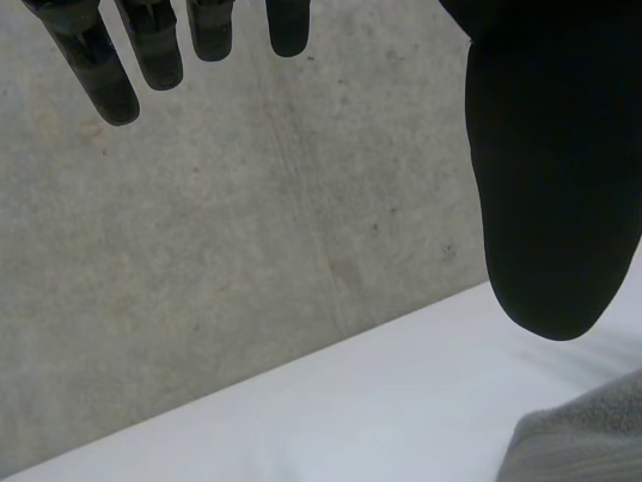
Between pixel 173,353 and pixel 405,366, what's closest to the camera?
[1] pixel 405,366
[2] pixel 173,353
1
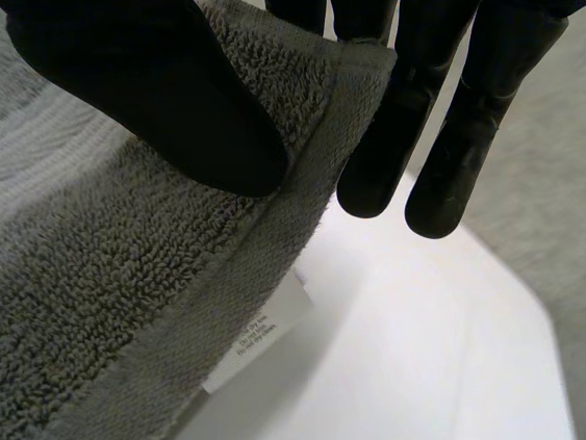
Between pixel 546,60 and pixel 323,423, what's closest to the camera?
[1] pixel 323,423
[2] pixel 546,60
1
